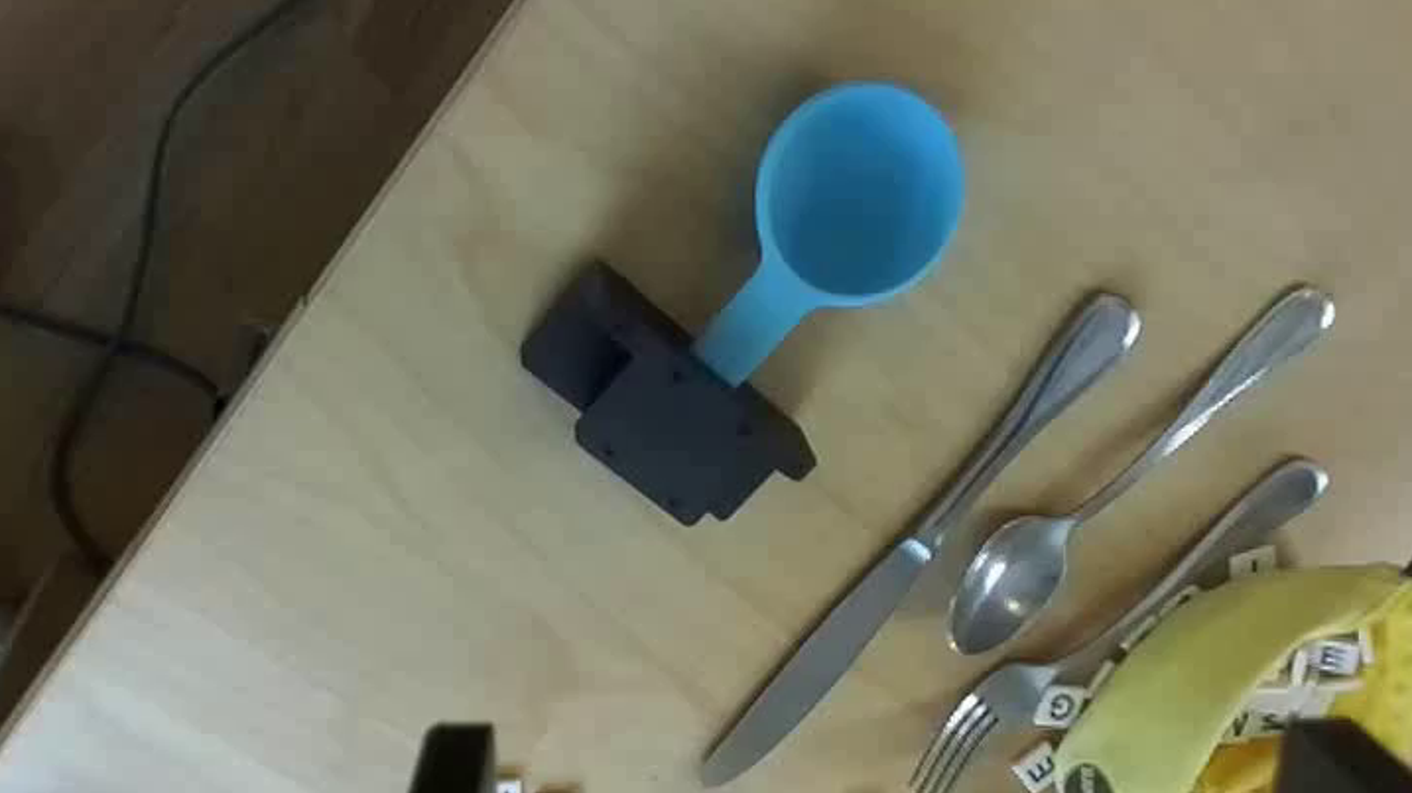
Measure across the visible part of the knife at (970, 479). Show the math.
Actual span ≈ 25.2 cm
Opposite edges: (704, 782), (1127, 302)
Span in the image = sqrt((1127 - 704)^2 + (782 - 302)^2) = 640 px
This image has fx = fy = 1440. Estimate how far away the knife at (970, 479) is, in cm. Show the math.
Depth = focal length * actual span / span in the image = 1440 * 25.2 / 640 = 56.7 cm
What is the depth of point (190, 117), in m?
1.178
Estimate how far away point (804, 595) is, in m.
0.581
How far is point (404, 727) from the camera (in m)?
0.576
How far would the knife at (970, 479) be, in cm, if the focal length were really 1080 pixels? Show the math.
Depth = focal length * actual span / span in the image = 1080 * 25.2 / 640 = 42.5 cm
